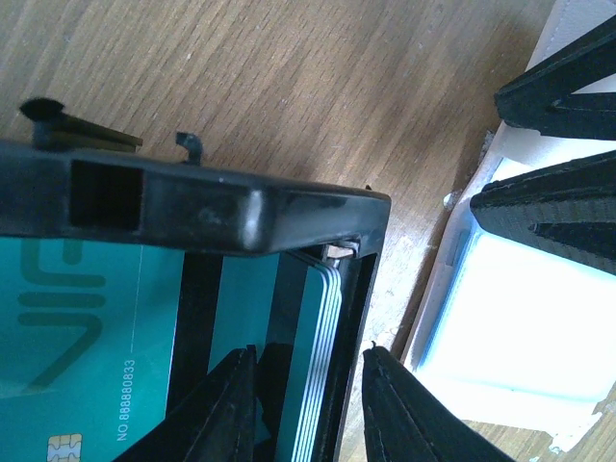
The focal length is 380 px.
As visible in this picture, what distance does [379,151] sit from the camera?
0.418ft

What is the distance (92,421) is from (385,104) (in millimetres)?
133

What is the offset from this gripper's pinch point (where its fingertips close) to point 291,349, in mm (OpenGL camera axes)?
(-4, 9, 11)

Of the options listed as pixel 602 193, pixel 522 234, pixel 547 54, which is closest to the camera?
pixel 602 193

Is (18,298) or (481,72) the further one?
(481,72)

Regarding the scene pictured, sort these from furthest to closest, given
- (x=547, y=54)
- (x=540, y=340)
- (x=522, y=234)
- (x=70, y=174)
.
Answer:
1. (x=540, y=340)
2. (x=547, y=54)
3. (x=522, y=234)
4. (x=70, y=174)

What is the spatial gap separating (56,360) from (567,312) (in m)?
0.182

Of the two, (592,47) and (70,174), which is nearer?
(70,174)

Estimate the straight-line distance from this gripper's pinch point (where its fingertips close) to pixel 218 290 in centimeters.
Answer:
3.9

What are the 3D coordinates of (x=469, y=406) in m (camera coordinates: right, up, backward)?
(0.069, -0.073, -0.158)

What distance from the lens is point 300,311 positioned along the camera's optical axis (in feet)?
0.266

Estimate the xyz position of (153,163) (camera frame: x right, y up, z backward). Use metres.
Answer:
(-0.017, 0.008, -0.041)

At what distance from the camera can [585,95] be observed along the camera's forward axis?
108 mm

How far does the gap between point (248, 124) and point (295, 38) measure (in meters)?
0.030

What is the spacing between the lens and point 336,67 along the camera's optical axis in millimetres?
118

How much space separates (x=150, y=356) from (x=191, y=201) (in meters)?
0.089

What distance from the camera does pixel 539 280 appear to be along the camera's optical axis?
0.472ft

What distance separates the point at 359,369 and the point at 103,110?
122mm

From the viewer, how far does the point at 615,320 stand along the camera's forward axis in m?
0.157

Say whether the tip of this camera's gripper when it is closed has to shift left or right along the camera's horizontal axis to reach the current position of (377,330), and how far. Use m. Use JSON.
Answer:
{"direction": "right", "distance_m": 0.026}

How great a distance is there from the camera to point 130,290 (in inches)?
4.29

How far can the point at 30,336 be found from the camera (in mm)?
102

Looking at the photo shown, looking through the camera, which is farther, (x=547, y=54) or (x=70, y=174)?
(x=547, y=54)

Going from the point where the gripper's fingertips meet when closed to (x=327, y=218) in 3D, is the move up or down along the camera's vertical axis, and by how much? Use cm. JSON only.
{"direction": "up", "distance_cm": 3.7}

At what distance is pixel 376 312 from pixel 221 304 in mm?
58

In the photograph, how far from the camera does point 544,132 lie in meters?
0.117

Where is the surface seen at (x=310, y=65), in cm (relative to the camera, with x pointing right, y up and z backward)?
(0.1, 5.2, -11.6)
